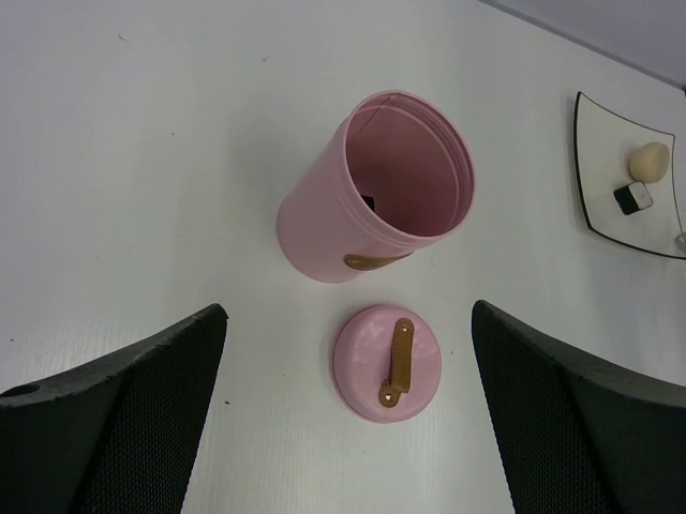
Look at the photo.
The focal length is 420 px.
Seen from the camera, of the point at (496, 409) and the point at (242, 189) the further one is the point at (242, 189).
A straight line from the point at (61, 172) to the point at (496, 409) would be 35.8 centimetres long.
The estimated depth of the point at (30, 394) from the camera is 7.3 centimetres.
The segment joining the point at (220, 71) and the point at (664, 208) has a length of 67.1 centimetres.
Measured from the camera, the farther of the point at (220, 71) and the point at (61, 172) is the point at (220, 71).
